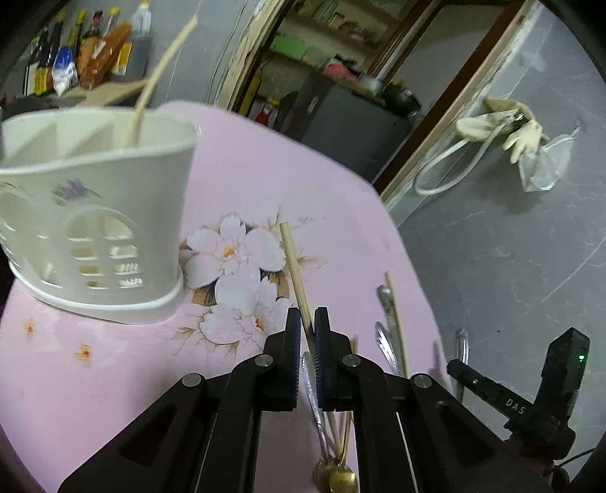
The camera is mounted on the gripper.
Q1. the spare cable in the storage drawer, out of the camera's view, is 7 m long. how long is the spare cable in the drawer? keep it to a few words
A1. 7 m

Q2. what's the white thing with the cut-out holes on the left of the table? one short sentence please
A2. it's a plastic holder for utensils.

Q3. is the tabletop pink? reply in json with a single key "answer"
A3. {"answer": "yes"}

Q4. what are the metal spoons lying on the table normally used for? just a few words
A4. eating or stirring food

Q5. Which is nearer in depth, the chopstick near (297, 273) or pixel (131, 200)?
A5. Pixel (131, 200).

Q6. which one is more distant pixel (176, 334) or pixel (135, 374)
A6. Pixel (176, 334).

